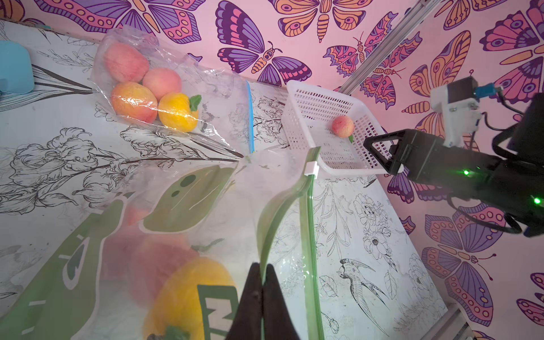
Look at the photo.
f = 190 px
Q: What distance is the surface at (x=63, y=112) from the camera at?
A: 31.3cm
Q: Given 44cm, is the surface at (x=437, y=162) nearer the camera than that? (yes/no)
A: Yes
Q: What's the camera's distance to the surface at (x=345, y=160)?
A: 62.0cm
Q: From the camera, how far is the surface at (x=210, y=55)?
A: 53.5cm
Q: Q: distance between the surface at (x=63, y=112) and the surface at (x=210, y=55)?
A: 35.4cm
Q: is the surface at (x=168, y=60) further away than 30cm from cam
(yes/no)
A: Yes
